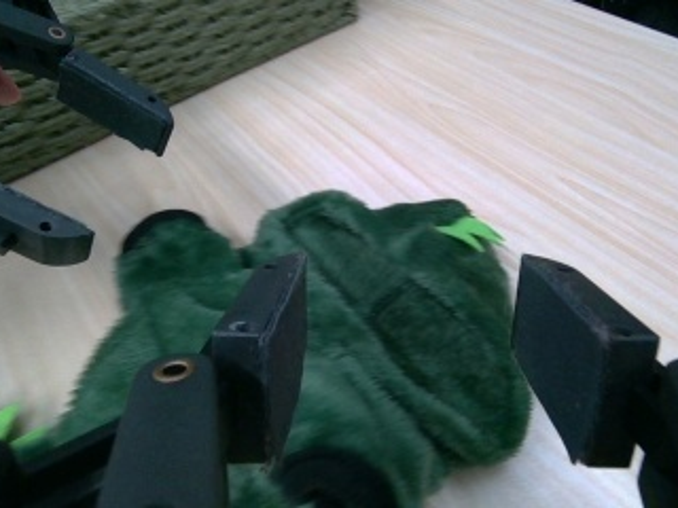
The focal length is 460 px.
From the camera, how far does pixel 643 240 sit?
0.220 meters

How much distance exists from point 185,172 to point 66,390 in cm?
13.7

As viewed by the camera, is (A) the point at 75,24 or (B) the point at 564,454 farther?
(A) the point at 75,24

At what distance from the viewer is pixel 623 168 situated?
0.820 ft

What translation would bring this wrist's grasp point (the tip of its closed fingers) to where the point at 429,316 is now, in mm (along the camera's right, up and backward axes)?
(18, -17, -59)

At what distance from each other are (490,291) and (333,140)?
15.6cm

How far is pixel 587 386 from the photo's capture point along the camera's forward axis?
0.070 m

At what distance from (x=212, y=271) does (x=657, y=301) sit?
197 millimetres

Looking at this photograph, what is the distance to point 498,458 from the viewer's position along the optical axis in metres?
0.156

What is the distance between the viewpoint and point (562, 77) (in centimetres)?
30.6

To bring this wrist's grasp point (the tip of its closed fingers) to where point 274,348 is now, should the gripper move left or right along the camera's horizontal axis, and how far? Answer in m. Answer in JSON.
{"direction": "left", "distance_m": 0.026}

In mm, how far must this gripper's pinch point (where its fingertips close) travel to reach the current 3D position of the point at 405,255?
65

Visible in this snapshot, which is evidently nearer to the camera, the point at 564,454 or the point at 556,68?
the point at 564,454

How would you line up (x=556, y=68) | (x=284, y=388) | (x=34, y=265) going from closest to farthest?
(x=284, y=388) < (x=34, y=265) < (x=556, y=68)

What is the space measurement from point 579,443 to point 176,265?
0.536ft

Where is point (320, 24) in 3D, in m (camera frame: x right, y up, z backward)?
(-0.014, 0.181, -0.362)

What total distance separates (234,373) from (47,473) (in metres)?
0.025

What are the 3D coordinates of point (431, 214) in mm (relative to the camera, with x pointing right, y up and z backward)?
(40, 17, -197)

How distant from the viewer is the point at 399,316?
174 millimetres

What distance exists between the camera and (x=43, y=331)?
9.05 inches

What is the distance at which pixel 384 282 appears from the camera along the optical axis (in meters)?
0.177

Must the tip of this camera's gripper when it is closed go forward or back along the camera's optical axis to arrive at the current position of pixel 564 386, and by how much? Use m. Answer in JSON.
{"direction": "back", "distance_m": 0.034}

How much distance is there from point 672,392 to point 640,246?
0.627ft

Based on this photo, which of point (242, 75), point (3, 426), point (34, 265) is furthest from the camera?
point (242, 75)

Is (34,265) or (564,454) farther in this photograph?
(34,265)

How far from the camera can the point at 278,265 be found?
0.096m

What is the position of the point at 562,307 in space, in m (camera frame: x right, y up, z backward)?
(0.039, -0.010, -0.079)
